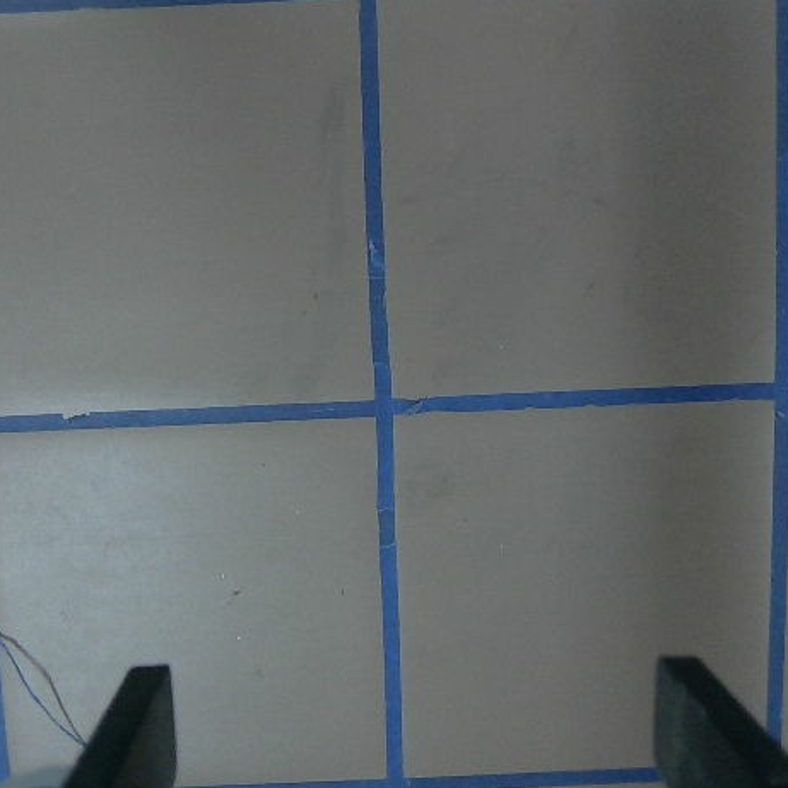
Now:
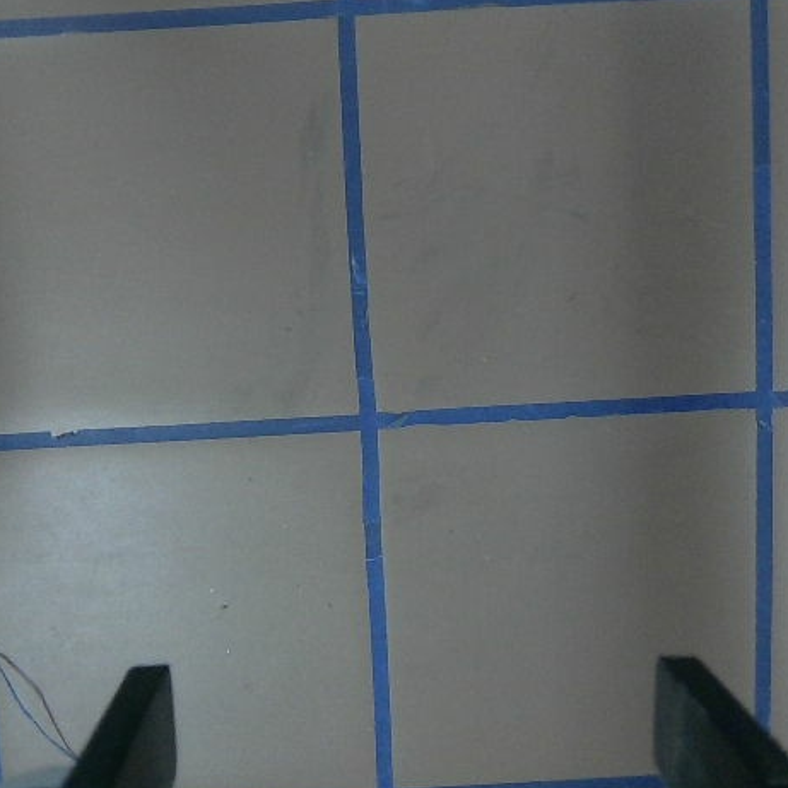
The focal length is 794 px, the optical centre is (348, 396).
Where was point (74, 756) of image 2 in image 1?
[80, 745]
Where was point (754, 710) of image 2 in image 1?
[765, 704]
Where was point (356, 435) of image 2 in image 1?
[371, 421]
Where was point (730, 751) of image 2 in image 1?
on the gripper
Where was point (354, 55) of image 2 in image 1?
[375, 36]
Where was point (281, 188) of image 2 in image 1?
[299, 170]
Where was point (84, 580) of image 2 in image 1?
[94, 564]
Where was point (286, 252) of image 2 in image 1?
[303, 235]
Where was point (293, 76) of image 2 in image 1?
[313, 56]
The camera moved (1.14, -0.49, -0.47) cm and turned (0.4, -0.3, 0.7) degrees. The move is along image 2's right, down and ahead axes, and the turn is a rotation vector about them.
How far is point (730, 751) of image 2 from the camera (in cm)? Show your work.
Match in image 1: it moves with the camera, so can't triangulate
Estimated depth: about 11.6 cm
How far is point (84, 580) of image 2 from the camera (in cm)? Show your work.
Match in image 1: (94, 564)
Lens distortion: small
Without the rotation = (94, 564) rotated by (-0.4, 0.3, -0.7) degrees = (100, 573)
Shift in x = 100 - 84 = 16 px
Pixels from centre = 100 - 348 = -248 px
Depth = (focal length * move right - pixels from centre * move ahead) / shift = (794 * 1.14 - (-248) * (-0.47)) / 16 = (905.16 - 116.56) / 16 = 788.6 / 16 = 49.3 cm
